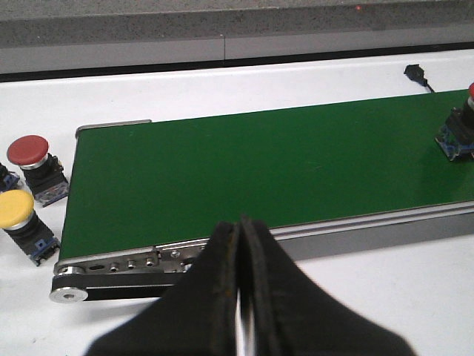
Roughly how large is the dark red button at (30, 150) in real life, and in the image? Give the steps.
Actual size ≈ 3.8 cm
Endpoints: (7, 150), (47, 150)
Size in pixels = 47 - 7 = 40 px
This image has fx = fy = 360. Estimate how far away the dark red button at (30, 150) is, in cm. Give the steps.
Depth = focal length * actual size / size in pixels = 360 * 3.8 / 40 = 34.2 cm
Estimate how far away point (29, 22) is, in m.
0.478
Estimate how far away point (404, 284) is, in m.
0.357
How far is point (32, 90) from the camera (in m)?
0.528
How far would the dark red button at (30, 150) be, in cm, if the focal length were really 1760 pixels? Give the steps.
Depth = focal length * actual size / size in pixels = 1760 * 3.8 / 40 = 167.2 cm
